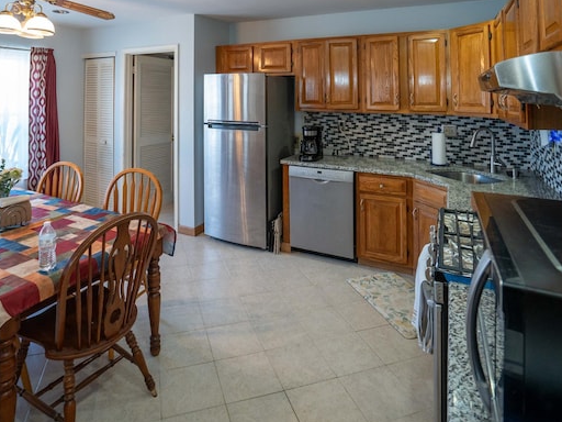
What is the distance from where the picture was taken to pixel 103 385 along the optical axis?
2.00 metres

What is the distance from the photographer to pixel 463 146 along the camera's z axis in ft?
12.4

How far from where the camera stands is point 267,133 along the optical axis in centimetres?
385

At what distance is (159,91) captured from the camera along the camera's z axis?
5.25m

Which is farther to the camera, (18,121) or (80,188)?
(18,121)

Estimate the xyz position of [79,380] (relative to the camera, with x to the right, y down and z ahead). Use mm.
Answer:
(-1089, 917, 2033)

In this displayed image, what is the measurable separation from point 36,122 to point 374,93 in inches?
148

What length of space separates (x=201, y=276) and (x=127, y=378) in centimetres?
141

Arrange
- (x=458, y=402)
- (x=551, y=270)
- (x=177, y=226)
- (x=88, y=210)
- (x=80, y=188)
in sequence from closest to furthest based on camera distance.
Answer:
(x=551, y=270), (x=458, y=402), (x=88, y=210), (x=80, y=188), (x=177, y=226)

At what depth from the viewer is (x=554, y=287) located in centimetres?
54

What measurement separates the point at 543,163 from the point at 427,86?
1.14m

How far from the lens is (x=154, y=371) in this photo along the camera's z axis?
212cm

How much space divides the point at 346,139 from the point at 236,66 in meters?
1.47

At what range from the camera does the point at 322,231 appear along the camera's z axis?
3836 mm

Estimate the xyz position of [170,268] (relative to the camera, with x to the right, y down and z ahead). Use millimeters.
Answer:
(-1031, 538, 3571)

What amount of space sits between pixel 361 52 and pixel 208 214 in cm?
227

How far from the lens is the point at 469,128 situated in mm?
3734

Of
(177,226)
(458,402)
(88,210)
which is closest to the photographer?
(458,402)

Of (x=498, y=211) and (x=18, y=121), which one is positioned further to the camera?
(x=18, y=121)

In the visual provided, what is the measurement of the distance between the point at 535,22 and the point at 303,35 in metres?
2.89

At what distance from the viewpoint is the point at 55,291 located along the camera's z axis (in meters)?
1.53

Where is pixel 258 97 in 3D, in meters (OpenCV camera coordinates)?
(-0.22, -1.10, 3.78)

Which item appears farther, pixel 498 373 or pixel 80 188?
pixel 80 188
